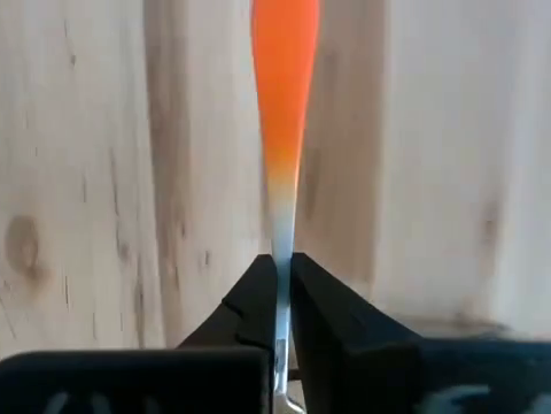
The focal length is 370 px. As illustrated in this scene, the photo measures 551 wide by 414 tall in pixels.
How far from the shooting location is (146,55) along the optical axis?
139mm

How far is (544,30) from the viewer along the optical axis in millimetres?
128

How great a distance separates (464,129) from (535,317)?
0.251ft

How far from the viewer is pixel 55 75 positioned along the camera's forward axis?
14.3 centimetres

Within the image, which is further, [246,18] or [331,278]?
[246,18]

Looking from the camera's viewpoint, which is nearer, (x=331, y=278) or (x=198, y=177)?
(x=331, y=278)

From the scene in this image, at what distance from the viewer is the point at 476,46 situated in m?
0.130

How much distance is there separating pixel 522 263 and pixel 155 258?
142mm

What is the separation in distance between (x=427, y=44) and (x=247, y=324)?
115 millimetres

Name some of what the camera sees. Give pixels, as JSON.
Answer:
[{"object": "orange-handled utensil", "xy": [285, 69]}]

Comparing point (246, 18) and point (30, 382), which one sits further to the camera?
point (246, 18)

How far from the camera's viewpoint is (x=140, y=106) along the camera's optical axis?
14.3 cm

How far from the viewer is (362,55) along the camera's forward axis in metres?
0.133

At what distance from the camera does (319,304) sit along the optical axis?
0.075 m

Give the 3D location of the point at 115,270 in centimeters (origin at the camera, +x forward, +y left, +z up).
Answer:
(15.8, 7.0, -2.8)

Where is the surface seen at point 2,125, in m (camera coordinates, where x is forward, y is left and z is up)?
(0.149, 0.116, 0.034)

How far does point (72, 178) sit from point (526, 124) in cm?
17.3

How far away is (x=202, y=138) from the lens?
14.3 centimetres
